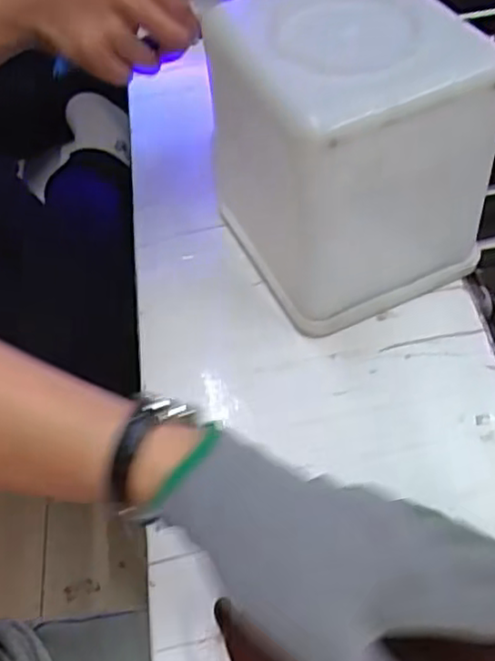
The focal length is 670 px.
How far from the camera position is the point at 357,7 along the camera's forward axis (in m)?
0.409

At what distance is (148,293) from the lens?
0.508 metres

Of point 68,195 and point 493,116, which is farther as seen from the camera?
point 68,195

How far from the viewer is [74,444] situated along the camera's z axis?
0.908 ft

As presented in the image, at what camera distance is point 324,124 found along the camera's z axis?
34.5cm

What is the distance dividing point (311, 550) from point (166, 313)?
0.904 ft

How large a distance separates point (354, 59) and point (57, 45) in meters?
0.205

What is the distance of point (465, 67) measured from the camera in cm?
36.2

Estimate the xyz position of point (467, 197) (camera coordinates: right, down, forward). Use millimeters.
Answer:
(140, -85, 425)

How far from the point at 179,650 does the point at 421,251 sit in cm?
28.4

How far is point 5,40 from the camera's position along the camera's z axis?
45.4 centimetres

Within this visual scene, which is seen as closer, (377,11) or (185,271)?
(377,11)

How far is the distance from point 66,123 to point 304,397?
0.623 meters

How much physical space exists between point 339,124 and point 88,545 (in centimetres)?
106.5

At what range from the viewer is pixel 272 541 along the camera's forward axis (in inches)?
9.95

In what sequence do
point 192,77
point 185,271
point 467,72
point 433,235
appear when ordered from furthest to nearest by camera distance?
point 192,77
point 185,271
point 433,235
point 467,72

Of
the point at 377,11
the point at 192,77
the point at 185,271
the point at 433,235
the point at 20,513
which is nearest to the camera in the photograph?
the point at 377,11

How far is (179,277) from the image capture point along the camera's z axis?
1.688 feet

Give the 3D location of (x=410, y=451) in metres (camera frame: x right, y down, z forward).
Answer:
(0.099, 0.073, 0.401)

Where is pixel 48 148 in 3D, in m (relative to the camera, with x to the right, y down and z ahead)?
(-0.278, -0.254, 0.951)

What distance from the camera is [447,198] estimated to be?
1.374 feet

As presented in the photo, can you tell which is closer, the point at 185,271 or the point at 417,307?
the point at 417,307

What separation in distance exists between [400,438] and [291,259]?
130 millimetres
